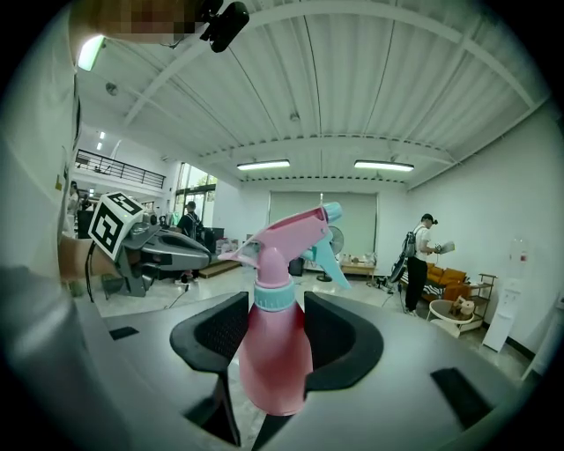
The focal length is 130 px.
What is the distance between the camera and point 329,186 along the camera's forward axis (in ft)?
12.40

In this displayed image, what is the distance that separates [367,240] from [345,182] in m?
1.83

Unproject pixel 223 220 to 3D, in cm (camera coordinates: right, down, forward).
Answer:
(-218.0, -18.9, 477.9)

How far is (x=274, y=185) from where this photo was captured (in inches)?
168.31

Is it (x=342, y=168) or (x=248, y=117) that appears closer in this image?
(x=248, y=117)

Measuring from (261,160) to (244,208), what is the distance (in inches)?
77.69

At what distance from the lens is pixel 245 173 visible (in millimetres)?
3929

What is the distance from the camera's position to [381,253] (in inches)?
128.36

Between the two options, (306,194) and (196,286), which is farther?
(306,194)

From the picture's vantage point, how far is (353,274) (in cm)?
357.2

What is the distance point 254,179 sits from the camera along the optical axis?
4.36 metres

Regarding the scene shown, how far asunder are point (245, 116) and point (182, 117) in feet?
3.46

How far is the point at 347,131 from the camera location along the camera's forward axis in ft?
5.69

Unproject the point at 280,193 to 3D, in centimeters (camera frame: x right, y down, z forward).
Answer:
(-2.2, -106.4, 430.1)

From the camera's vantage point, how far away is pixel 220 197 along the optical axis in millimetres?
4857

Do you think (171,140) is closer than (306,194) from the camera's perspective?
Yes

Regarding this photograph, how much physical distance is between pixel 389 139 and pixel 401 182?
7.651 feet

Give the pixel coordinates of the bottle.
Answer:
(272,351)
